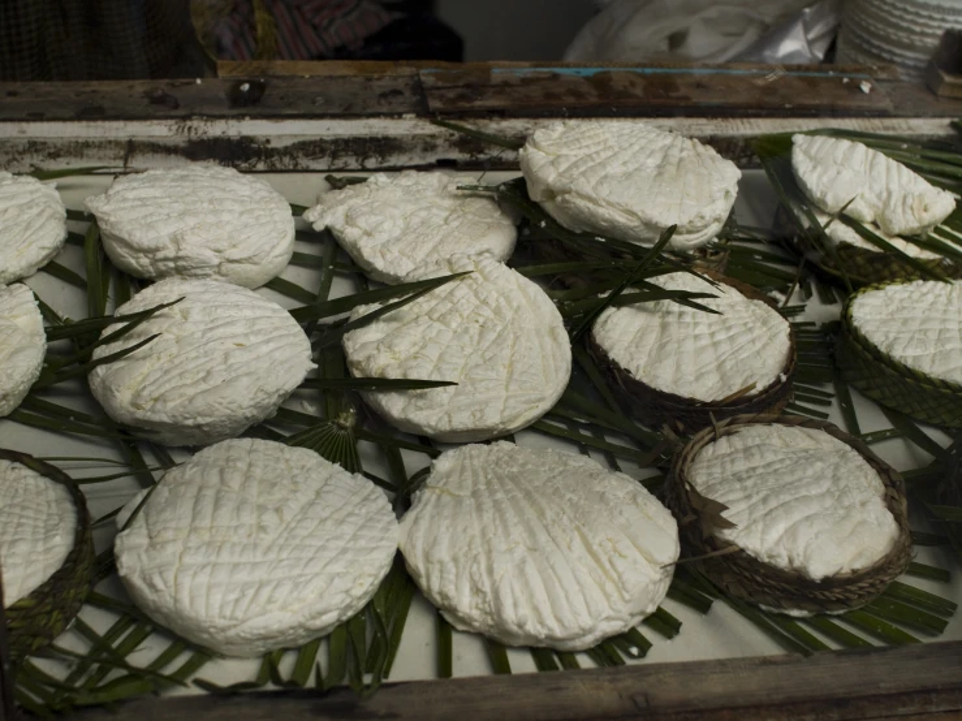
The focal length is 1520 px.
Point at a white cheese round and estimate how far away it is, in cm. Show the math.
Pixel: (255, 548)
Edges: (117, 564), (396, 530)
Apparent span = √((396 − 117)² + (564 − 530)²) = 281 px
Actual span ≈ 14.1 cm
Depth = focal length × actual span / apparent span = 1520 × 14.1 / 281 = 76.3 cm
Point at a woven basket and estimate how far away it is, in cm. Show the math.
Pixel: (771, 577)
Edges: (667, 499), (901, 571)
Apparent span = √((901 − 667)² + (571 − 499)²) = 245 px
Actual span ≈ 13.0 cm
Depth = focal length × actual span / apparent span = 1520 × 13.0 / 245 = 80.7 cm
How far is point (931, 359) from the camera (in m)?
0.946
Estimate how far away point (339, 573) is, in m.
0.764
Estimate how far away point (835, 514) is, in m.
0.826
